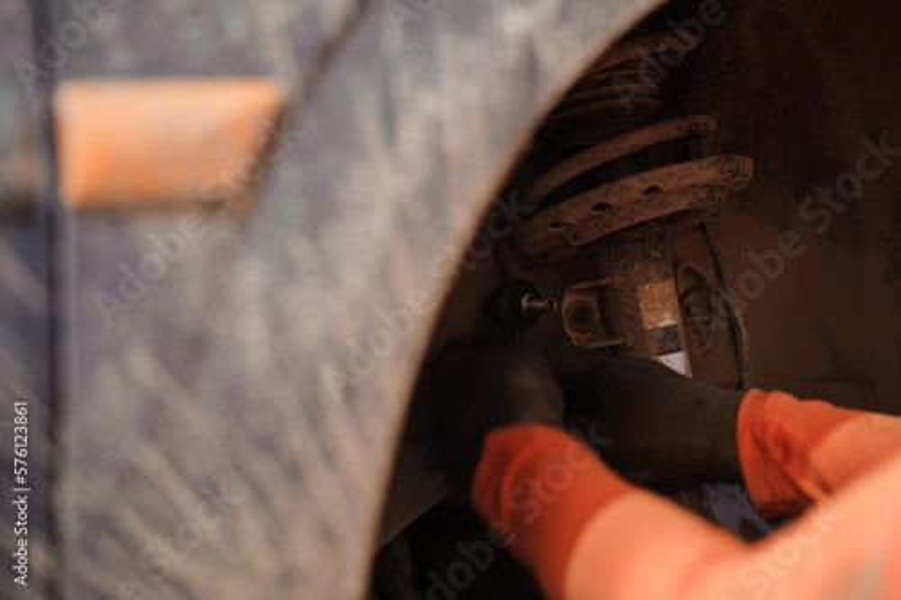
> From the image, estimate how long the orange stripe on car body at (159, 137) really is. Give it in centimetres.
I'd put the orange stripe on car body at (159, 137) at 10.1 centimetres.
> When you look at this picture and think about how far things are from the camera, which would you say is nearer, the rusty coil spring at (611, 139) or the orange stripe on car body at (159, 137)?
The orange stripe on car body is nearer.
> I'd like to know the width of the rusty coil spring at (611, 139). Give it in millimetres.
Just about 141 millimetres.
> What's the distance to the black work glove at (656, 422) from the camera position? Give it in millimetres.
The depth is 757 millimetres.
